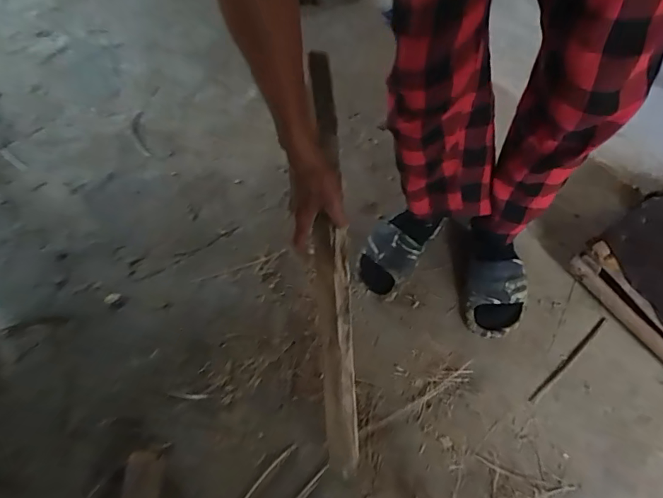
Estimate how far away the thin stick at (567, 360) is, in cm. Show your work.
Endpoints: (606, 319), (529, 402)
Actual size ≈ 22.4 cm
Size in the image = sqrt((606 - 529)^2 + (402 - 319)^2) = 113 px
Focal length ≈ 450 px
Distance from the camera = focal length * actual size / size in the image = 450 * 22.4 / 113 = 89.2 cm
